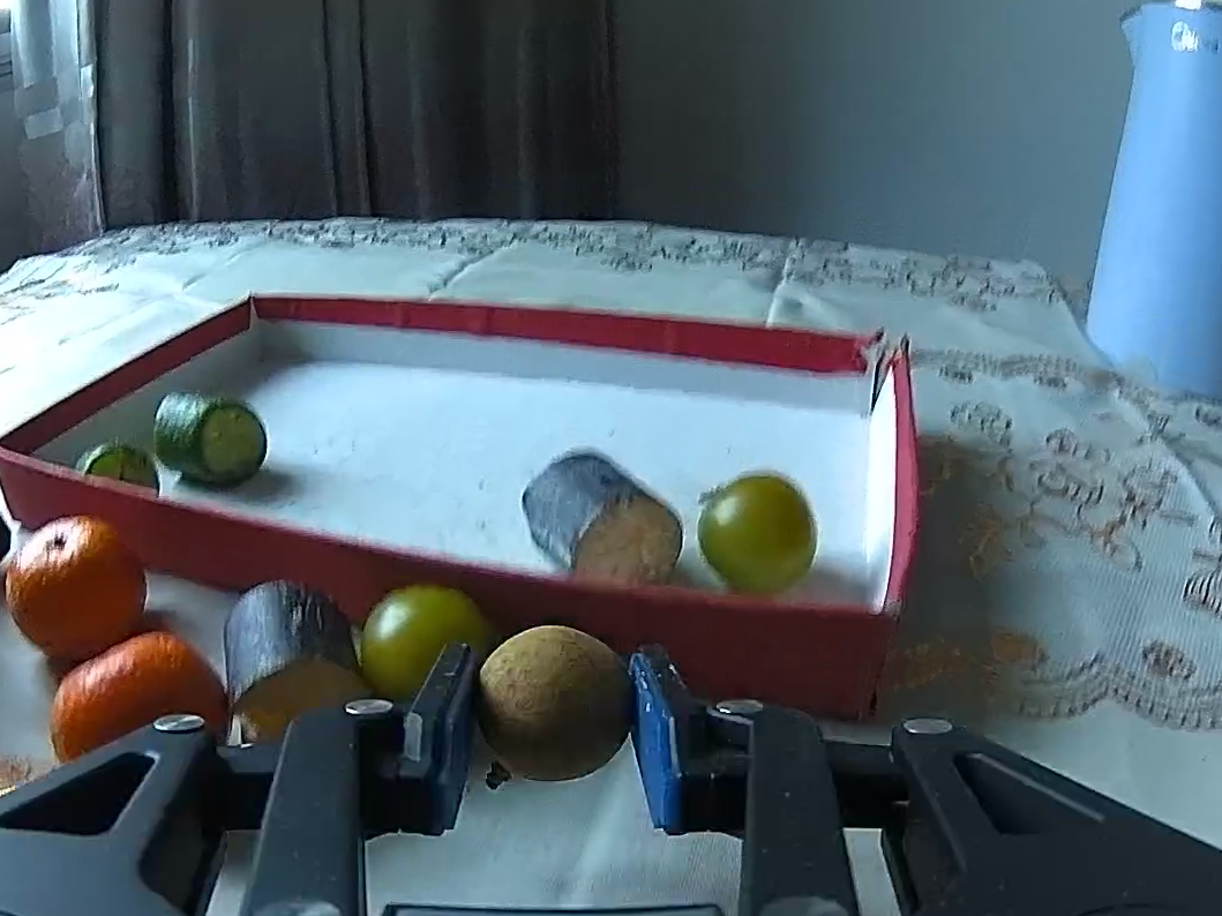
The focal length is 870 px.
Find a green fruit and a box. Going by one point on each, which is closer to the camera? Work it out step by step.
Green fruit: at (755, 532), depth ~ 23.8 cm
Box: at (409, 418), depth ~ 36.5 cm
Compare the depths: 23.8 < 36.5
Closer: green fruit
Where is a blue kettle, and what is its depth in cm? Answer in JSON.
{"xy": [1209, 287], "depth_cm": 36.9}
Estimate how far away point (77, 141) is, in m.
0.82
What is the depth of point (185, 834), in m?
0.07
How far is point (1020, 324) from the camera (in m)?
0.48
